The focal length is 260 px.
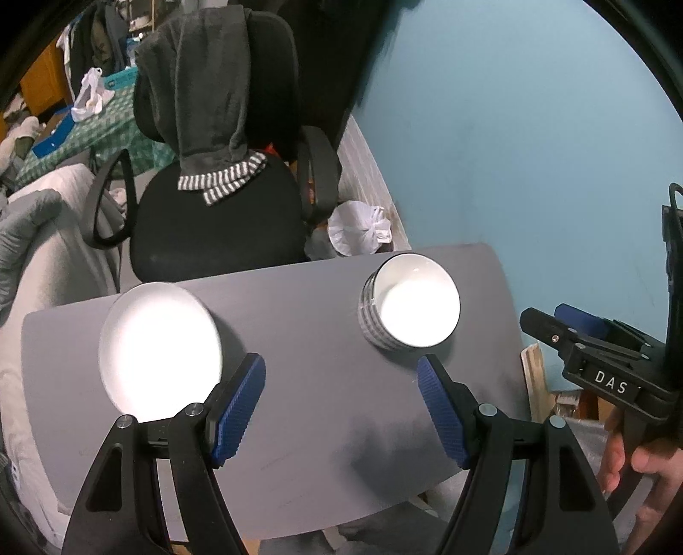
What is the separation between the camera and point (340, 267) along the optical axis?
36.9cm

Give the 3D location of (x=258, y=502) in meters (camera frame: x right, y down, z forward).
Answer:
(-0.107, 0.276, 0.239)

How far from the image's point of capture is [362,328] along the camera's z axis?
1.086ft

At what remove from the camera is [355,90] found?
2.665ft

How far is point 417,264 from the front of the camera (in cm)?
30.8

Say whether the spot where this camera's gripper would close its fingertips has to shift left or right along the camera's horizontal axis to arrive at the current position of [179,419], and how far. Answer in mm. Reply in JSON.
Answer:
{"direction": "left", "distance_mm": 52}

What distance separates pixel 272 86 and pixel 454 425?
2.287ft

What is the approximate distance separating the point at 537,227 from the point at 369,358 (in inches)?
14.25

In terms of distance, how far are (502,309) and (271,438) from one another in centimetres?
43.8

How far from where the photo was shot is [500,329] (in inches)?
16.03

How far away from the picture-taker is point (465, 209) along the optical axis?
1.689 ft

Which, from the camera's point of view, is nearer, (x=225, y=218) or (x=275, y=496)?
(x=275, y=496)

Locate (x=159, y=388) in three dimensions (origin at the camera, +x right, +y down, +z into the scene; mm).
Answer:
(-220, 122, 244)

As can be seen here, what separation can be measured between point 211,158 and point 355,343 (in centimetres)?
61.8

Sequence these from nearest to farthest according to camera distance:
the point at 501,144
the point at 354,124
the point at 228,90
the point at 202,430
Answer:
1. the point at 202,430
2. the point at 501,144
3. the point at 228,90
4. the point at 354,124

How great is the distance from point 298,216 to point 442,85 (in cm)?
48.9

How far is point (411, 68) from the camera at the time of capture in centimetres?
51.0

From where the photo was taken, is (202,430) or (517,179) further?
(517,179)

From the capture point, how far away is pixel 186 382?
25.9cm

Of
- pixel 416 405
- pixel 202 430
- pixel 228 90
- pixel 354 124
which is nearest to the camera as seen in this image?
pixel 202 430

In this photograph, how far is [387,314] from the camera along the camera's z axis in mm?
332

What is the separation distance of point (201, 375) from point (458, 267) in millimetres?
424

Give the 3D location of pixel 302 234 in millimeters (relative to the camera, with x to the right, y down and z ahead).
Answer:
(-96, -130, 625)

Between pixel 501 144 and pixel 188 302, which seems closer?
pixel 188 302

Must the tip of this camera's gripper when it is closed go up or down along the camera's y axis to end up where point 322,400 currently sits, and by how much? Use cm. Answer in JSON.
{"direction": "down", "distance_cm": 10.6}

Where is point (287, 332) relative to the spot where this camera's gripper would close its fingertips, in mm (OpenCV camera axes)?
(-67, 21, 192)

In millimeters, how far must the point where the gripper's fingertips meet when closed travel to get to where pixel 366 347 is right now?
219
